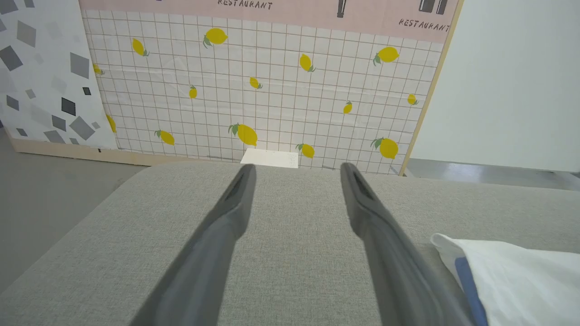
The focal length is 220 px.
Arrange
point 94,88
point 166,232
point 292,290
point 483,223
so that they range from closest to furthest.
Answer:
point 292,290 < point 166,232 < point 483,223 < point 94,88

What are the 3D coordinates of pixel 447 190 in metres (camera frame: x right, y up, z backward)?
(0.288, -0.065, -0.396)

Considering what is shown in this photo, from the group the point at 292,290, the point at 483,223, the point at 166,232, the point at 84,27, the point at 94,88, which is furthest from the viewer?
the point at 94,88

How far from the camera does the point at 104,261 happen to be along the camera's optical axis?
22.9cm

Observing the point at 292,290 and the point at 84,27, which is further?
the point at 84,27

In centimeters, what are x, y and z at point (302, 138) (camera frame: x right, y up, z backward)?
(6.0, 7.0, -93.1)

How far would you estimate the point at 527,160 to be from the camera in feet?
3.672

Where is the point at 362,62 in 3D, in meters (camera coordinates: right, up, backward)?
(0.263, 0.330, -0.786)

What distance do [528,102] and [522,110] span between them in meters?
0.041

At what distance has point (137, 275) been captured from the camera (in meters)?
0.217

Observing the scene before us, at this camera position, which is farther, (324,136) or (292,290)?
(324,136)

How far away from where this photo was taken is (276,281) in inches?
8.67

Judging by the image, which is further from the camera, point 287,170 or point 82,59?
point 82,59

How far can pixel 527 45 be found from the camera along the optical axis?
34.23 inches

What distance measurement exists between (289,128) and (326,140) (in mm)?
160

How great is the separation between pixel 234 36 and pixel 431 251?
80.3 cm

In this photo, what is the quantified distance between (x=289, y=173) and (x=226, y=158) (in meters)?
0.635

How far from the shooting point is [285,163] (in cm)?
87.0

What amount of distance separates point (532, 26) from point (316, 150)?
101.4cm

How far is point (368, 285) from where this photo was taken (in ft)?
0.731

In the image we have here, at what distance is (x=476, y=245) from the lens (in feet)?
0.829

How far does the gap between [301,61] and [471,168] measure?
3.535ft

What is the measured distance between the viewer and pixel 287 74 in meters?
0.813
